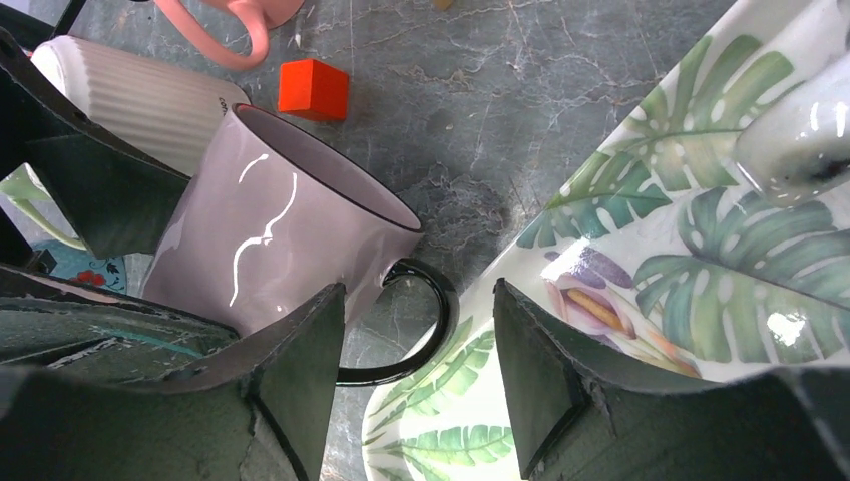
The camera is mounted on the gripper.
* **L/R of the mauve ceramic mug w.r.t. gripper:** left
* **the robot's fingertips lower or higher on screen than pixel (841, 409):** higher
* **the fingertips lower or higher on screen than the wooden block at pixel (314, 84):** lower
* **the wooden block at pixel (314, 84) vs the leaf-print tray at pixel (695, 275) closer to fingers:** leaf-print tray
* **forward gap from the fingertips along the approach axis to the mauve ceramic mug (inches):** 0.4
